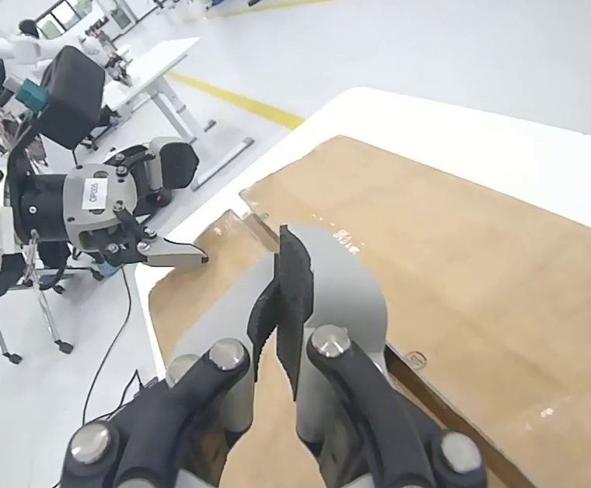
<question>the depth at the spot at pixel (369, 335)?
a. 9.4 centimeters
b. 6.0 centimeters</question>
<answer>a</answer>
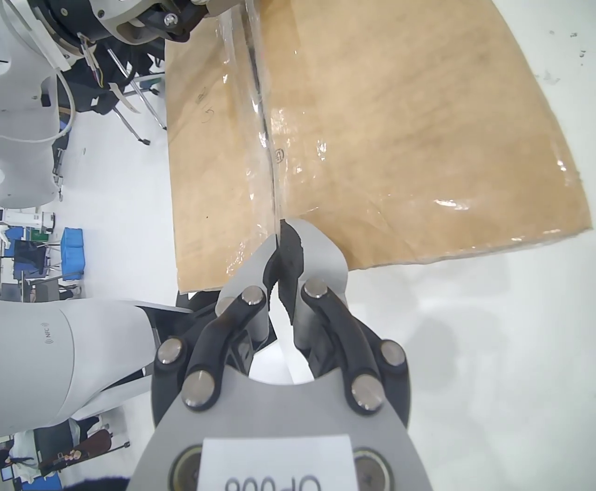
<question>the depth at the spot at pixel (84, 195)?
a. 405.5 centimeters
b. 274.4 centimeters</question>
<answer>b</answer>
